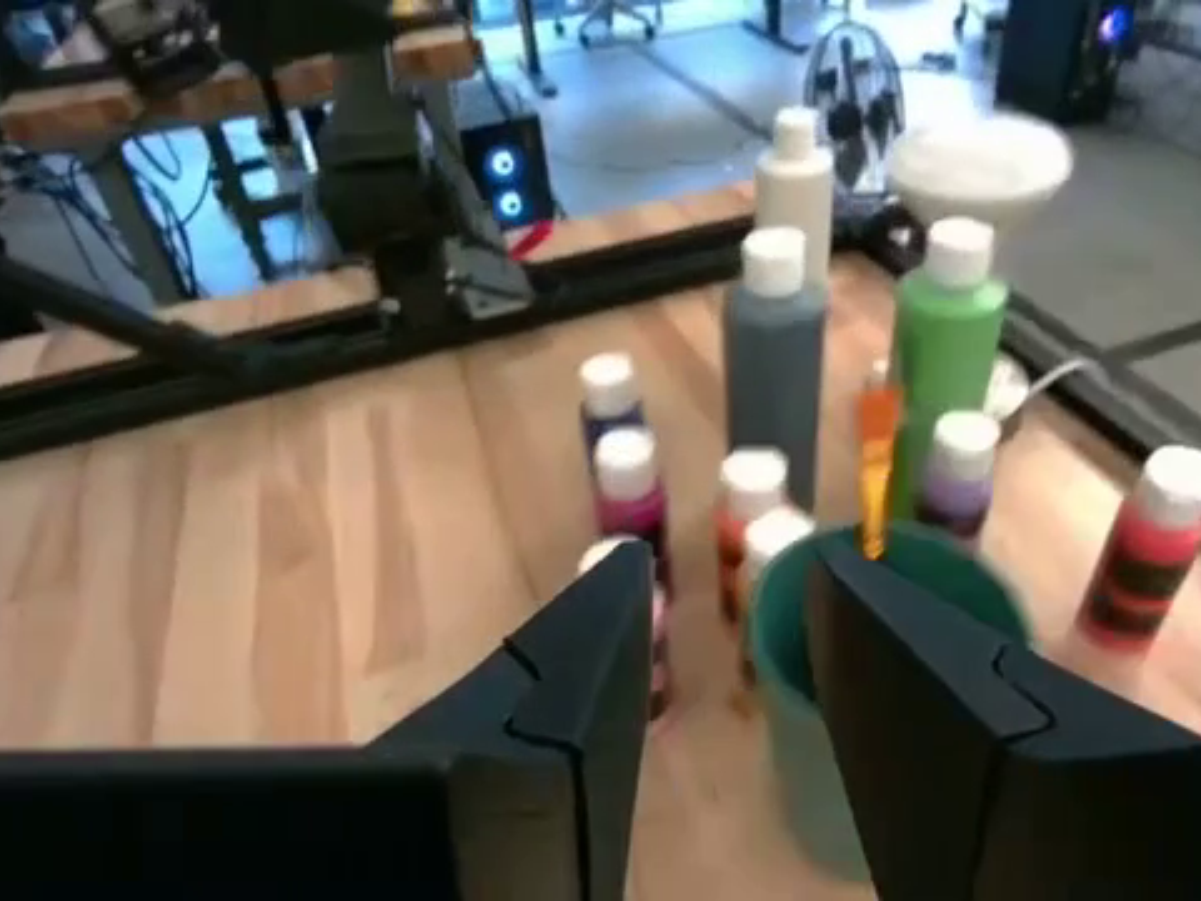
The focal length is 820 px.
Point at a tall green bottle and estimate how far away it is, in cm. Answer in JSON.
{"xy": [949, 291], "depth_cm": 36.9}
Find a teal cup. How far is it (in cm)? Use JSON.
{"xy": [927, 554], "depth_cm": 27.3}
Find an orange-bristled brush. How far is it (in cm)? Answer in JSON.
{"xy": [881, 396], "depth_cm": 26.3}
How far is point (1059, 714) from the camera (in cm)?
6.3
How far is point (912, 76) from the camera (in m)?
3.52
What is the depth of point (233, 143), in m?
2.53
